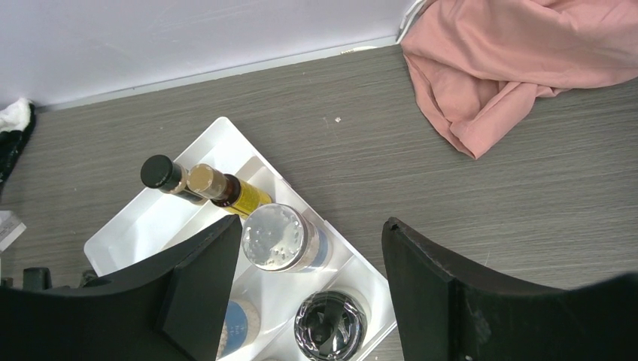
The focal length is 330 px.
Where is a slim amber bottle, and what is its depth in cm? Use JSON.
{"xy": [235, 195], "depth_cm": 34.1}
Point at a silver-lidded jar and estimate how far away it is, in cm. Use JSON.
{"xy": [331, 319], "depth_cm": 27.9}
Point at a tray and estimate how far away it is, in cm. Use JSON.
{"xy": [158, 219], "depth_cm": 47.3}
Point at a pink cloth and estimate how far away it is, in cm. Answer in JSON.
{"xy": [497, 53], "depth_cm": 36.4}
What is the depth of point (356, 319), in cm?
28.4
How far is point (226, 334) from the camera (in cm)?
32.6
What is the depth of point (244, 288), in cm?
41.9
